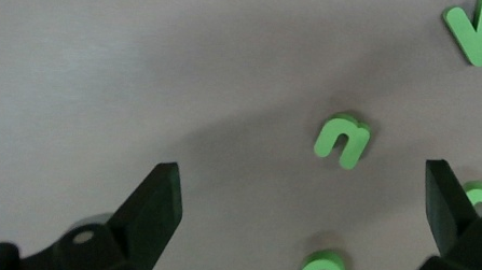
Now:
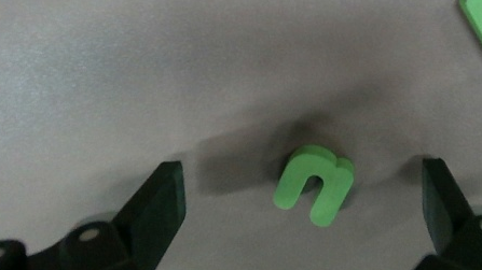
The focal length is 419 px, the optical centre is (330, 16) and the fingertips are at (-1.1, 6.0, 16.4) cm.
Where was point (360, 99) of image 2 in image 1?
[374, 82]
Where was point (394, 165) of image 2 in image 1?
[398, 128]
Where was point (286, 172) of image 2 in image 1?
[323, 131]
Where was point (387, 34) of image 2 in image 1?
[393, 37]
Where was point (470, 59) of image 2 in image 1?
[450, 54]
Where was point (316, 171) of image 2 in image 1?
[344, 130]
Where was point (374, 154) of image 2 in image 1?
[384, 119]
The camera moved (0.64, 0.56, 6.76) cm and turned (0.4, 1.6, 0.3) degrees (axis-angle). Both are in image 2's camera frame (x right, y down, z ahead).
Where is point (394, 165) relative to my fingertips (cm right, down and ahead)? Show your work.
Same point in image 1: (398, 128)
Lens distortion: small
Corrected for the turn = (398, 128) rotated by (-0.4, -1.6, -0.3) degrees = (387, 130)
Shift in y = 130 - 165 = -35 px
Pixels from centre = 130 - 16 = 114 px
Depth = (focal length × move down - pixels from centre × move ahead) / shift = (419 × 0.56 - 114 × 6.76) / (-35) = (234.64 - 770.64) / (-35) = -536 / (-35) = 15.3 cm
Right of the camera = (x - centre x) × depth / focal length = (394 - 330) × 15.3 / 419 = 2.3 cm
Down from the camera = (y - centre y) × depth / focal length = (165 - 16) × 15.3 / 419 = 5.4 cm
Offset = (right, down, depth) - fingertips = (2.3, 5.4, 15.3) - (-1.1, 6.0, 16.4) = (3.4, -0.6, -1.1) cm
Between the fingers? maybe
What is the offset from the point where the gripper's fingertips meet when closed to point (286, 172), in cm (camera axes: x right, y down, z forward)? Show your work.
Same point in image 1: (323, 131)
Lens distortion: small
Corrected for the turn = (323, 131) rotated by (-0.4, -1.6, -0.3) degrees = (312, 134)
Shift in y = 134 - 172 = -38 px
Pixels from centre = 134 - 16 = 118 px
Depth = (focal length × move down - pixels from centre × move ahead) / shift = (419 × 0.56 - 118 × 6.76) / (-38) = (234.64 - 797.68) / (-38) = -563.04 / (-38) = 14.8 cm
Right of the camera = (x - centre x) × depth / focal length = (286 - 330) × 14.8 / 419 = -1.6 cm
Down from the camera = (y - centre y) × depth / focal length = (172 - 16) × 14.8 / 419 = 5.5 cm
Offset = (right, down, depth) - fingertips = (-1.6, 5.5, 14.8) - (-1.1, 6.0, 16.4) = (-0.5, -0.5, -1.6) cm
Between the fingers? yes
